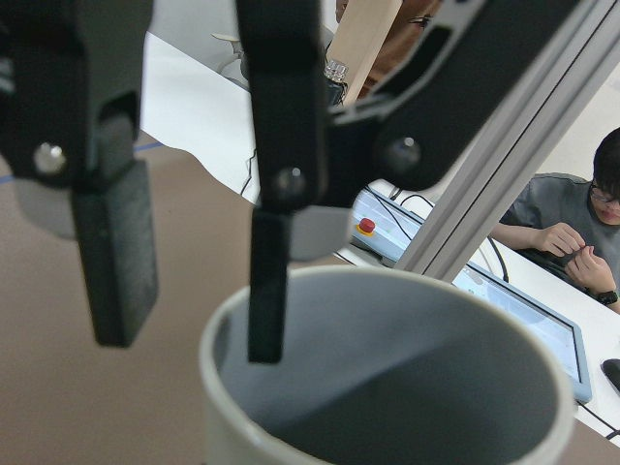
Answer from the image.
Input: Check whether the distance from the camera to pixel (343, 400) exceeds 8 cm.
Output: Yep.
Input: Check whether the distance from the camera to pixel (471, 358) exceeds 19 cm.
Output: Nope.
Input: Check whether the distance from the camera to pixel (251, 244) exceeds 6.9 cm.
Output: Yep.
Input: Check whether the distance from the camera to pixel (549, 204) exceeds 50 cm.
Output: Yep.
